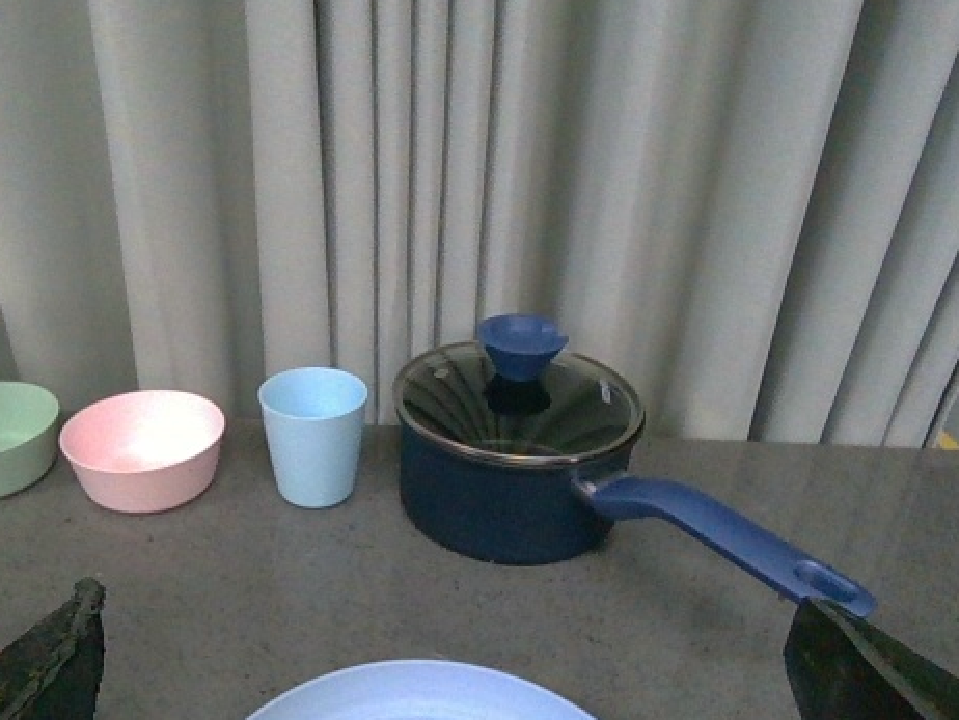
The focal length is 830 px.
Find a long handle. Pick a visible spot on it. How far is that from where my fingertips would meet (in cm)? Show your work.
Where the fingertips would meet: at (435, 621), depth ≈ 10.0 cm
Long handle: at (621, 496), depth ≈ 47.2 cm
Forward = object depth - fingertip depth = 47.2 - 10.0 = 37.2 cm
Right of the fingertips ≈ 13.6 cm
Down from the fingertips ≈ 1.3 cm
Straight-line distance = sqrt(forward^2 + right^2 + down^2) = sqrt(37.2^2 + 13.6^2 + 1.3^2) = 39.6 cm
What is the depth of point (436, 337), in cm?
65.9
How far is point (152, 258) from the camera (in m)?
0.618
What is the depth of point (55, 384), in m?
0.699
